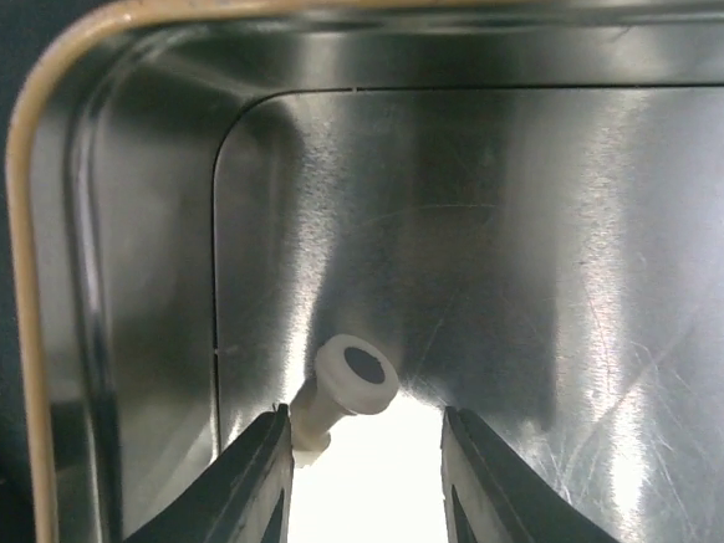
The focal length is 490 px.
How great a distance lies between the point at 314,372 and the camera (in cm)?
11.0

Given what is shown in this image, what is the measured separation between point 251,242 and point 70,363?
0.164 feet

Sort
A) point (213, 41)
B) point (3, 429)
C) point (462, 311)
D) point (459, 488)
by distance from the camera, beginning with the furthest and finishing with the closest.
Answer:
point (3, 429)
point (462, 311)
point (459, 488)
point (213, 41)

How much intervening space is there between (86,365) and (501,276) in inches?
2.99

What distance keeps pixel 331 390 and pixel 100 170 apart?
0.184 ft

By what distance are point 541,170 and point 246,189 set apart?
2.41 inches

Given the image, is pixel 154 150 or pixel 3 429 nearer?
pixel 154 150

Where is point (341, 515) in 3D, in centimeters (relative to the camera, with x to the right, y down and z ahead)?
(-0.5, 5.8, 11.5)

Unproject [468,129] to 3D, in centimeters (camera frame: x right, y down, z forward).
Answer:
(2.1, -2.8, 9.6)

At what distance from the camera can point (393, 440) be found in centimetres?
11.0

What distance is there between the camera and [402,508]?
11.3 centimetres

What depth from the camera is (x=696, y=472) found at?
101 millimetres

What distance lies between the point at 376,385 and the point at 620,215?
0.191 feet

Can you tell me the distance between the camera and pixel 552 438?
0.343 feet

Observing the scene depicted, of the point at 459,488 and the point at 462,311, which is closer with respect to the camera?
the point at 459,488

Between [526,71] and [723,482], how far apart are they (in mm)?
92

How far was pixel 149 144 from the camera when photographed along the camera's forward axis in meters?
0.076

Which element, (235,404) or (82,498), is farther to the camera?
(235,404)

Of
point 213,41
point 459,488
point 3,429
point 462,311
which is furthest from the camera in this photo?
point 3,429

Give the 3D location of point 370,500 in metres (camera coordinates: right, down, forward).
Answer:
(0.002, 0.053, 0.114)

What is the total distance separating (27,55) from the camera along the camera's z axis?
110 mm

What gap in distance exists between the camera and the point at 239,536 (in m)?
0.061

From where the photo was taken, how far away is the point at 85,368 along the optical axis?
0.218 feet
